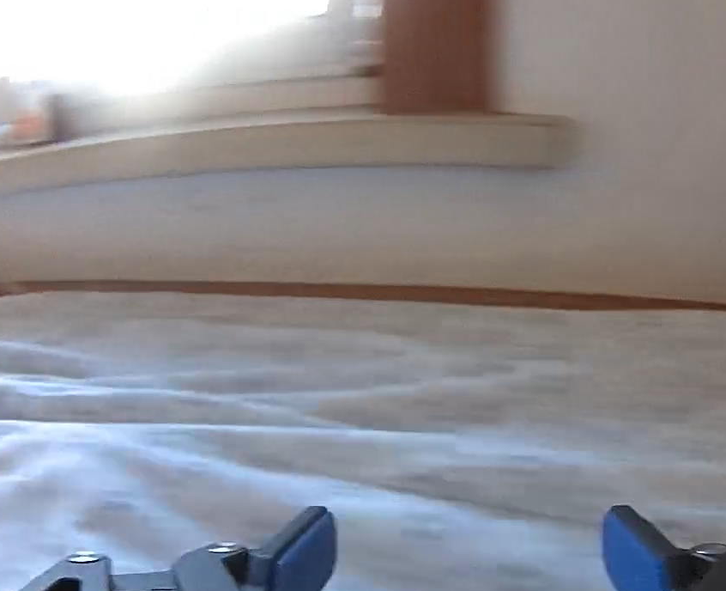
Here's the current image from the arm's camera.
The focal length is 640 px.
what is distance of the surface at (139, 232) to the camera
Give it in millimetres. No need to be exact. Digits only.
=> 455
Which object lies further away from the lens, the surface at (141, 31) or the surface at (609, 277)?
=> surface at (141, 31)
Estimate how far the surface at (609, 277) lies from the surface at (139, 232) in the physical scene. Give it in millimetres. No need to be exact. Digits only.
=> 329
Which is more close to camera, the surface at (114, 210) or the surface at (316, 362)?
=> surface at (316, 362)
how far away is the surface at (220, 276) from the camera in this shot
Give it in millimetres. No need to be exact. Digits only.
=> 453
I'm wondering how far the surface at (141, 31) is from the surface at (214, 534). Give it in millimetres. No need to be exact. Digits only.
=> 432
What distance is the surface at (214, 534) from the camera at? Give it in millimetres. No need to be exact. Digits only.
=> 215
Can you measure the surface at (220, 276) to the surface at (316, 362)? Give it in millimetres. No need to be exact. Digits only.
=> 163
